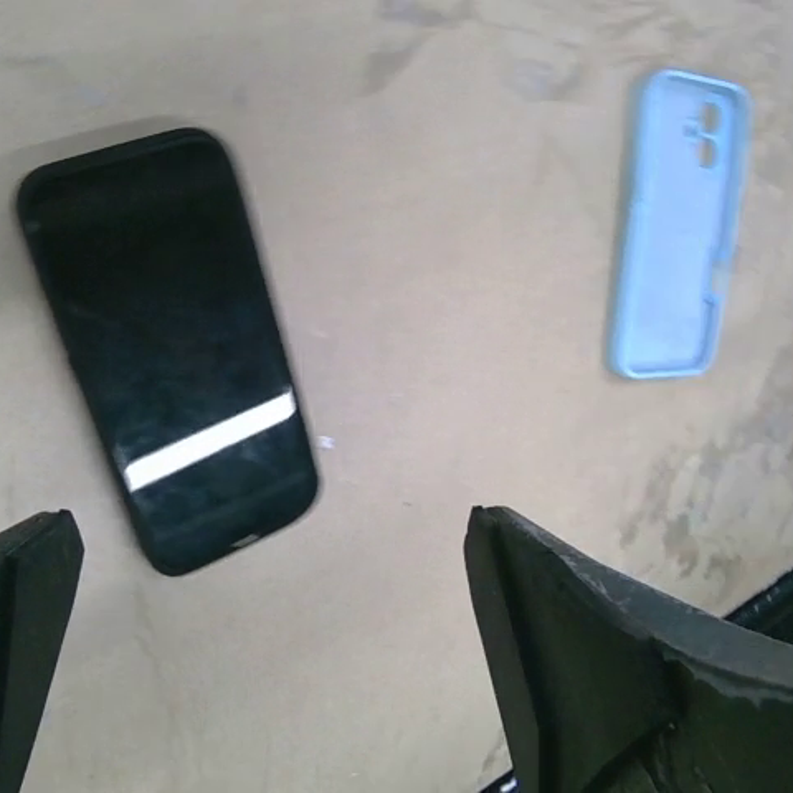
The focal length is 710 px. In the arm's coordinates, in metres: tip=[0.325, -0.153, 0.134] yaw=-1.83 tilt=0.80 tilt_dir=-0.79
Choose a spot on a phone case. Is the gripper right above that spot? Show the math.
Phone case: pixel (694, 108)
Going straight down, the gripper lands at: (140, 427)
Gap right in the picture ≈ 0.292 m
Gap up in the picture ≈ 0.143 m
Picture right, in the arm's axes = (cos(yaw), sin(yaw)) = (cos(-1.83), sin(-1.83)) = (-0.256, -0.967)
Picture up, in the arm's axes = (-sin(yaw), cos(yaw)) = (0.967, -0.256)
Move = gap right × picture right + gap up × picture up = 0.292 × (-0.256, -0.967) + 0.143 × (0.967, -0.256) = (0.064, -0.319) m
New position = tip + move = (0.325, -0.153) + (0.064, -0.319) = (0.389, -0.472) m
Length of the move = √(0.064² + (-0.319)²) = 0.325 m
Lined up (within 0.02 m)? 0.325 ≥ 0.02, so no
